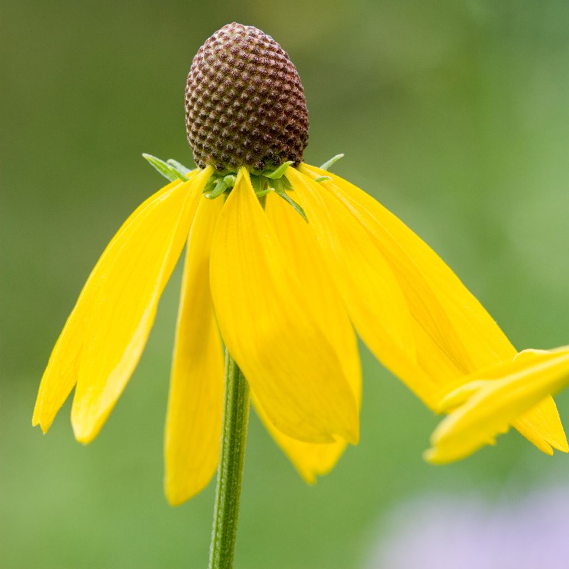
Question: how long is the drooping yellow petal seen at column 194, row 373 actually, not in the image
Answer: 3.6 cm

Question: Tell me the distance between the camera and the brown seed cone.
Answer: 16.9 cm

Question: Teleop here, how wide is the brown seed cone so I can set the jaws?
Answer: 1.6 cm

